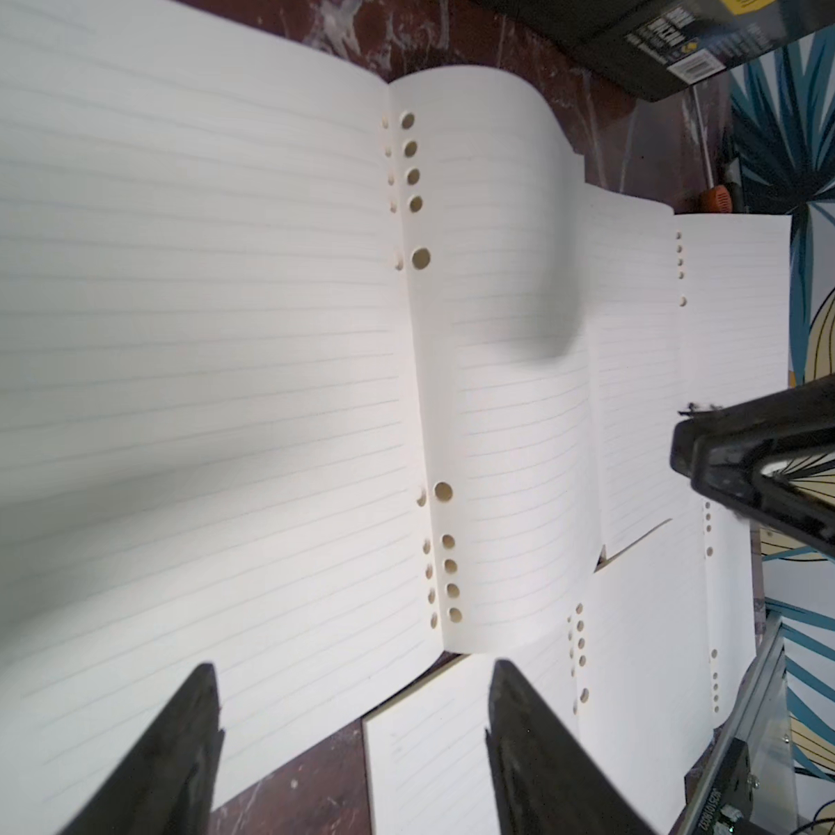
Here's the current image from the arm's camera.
If I nudge the page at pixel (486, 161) horizontally to increase its separation from the gripper, does it move left or right?
right
From the camera's view, would pushing the page on its left side make it slide toward the notebook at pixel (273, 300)?
no
After spinning the image half a turn, is the notebook on the right-hand side?
yes
